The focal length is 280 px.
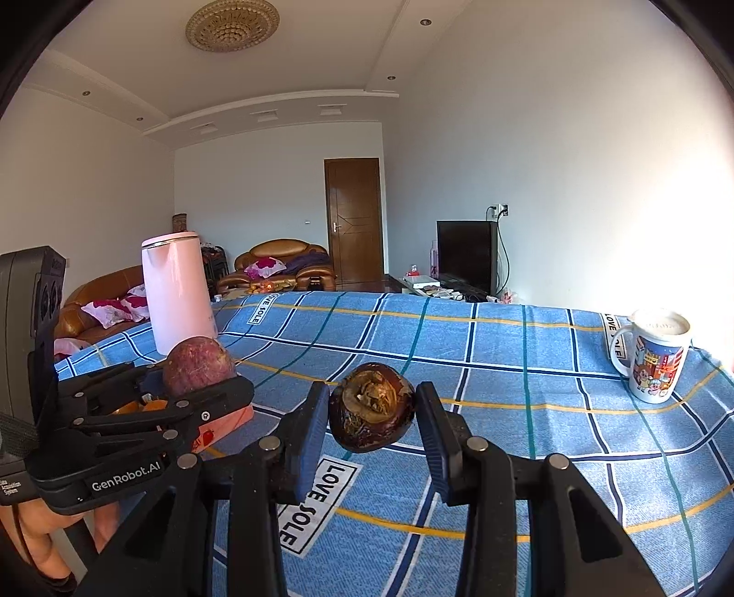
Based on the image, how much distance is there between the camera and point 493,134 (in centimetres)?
139.9

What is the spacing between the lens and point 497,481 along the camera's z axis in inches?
2.32

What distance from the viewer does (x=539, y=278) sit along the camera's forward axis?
4.301ft

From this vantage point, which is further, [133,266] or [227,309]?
[133,266]

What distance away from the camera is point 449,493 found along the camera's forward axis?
0.07 metres

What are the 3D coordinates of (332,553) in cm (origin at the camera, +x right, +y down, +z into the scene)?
(-2.4, 14.9, 13.0)

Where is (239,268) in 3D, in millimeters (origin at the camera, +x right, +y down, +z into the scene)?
(-1885, -682, 3711)

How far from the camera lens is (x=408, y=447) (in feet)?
0.74

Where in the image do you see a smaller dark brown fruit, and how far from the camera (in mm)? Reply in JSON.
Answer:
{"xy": [371, 411], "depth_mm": 107}

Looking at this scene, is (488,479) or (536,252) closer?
(488,479)

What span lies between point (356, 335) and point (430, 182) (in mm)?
2600

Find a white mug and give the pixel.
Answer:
(656, 358)

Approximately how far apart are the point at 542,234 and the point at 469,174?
2.868 feet

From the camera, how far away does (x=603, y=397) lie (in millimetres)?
236

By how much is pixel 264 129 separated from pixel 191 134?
1.20 m

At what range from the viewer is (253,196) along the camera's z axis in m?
3.83

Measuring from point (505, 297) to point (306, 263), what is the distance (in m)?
2.69

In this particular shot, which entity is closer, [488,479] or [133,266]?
[488,479]

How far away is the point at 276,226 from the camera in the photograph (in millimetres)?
4049
